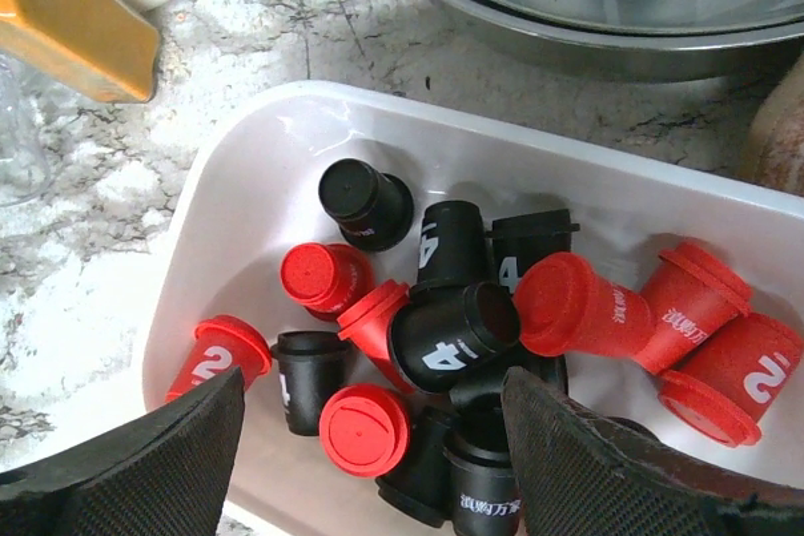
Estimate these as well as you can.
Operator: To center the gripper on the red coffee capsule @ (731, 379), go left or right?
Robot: Right
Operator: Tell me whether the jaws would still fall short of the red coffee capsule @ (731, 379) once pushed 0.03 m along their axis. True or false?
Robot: False
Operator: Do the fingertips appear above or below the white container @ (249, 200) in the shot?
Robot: Below
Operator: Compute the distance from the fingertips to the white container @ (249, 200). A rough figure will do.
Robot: 0.12 m
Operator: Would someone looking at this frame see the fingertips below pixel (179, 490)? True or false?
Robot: False
